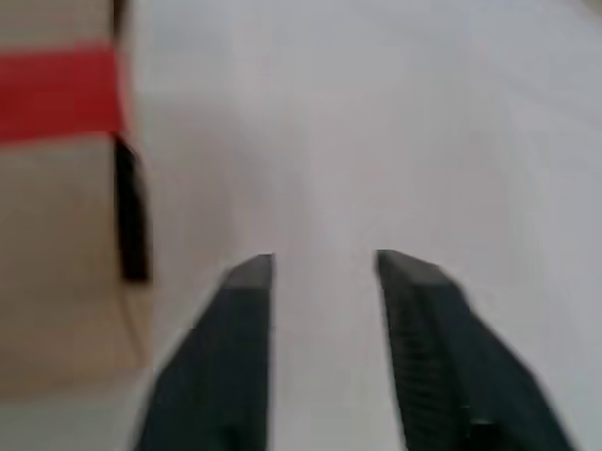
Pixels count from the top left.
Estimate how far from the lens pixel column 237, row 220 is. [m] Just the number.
0.198
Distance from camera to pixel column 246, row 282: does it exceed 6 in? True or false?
false
